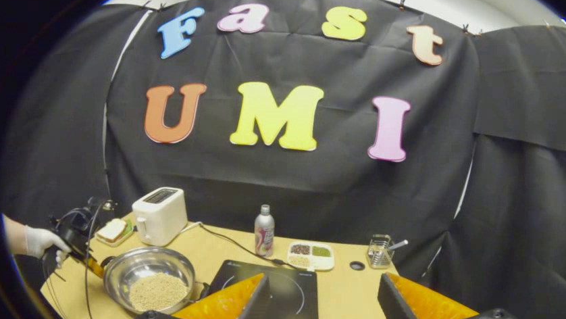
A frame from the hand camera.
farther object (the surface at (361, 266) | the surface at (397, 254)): the surface at (397, 254)
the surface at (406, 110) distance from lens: 753 millimeters
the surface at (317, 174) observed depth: 849 millimeters
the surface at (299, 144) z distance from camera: 859 millimeters
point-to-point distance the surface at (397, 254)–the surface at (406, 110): 720 millimeters
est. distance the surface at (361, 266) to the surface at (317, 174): 430 millimeters
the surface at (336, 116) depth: 830 millimeters
